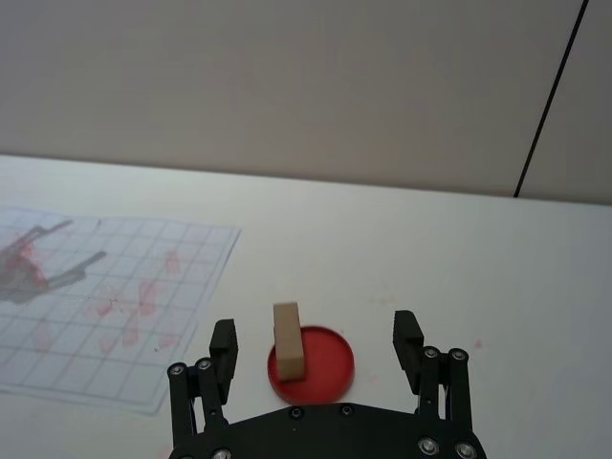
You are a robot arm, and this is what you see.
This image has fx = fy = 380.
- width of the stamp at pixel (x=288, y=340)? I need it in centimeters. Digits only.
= 1.8
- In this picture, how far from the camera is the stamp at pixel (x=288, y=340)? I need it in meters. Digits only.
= 0.260
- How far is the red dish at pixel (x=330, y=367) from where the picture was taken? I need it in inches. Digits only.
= 10.9
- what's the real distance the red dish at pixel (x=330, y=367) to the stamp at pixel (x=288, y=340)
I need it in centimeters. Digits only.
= 4.2
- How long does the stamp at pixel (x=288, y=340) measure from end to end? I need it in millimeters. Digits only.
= 54
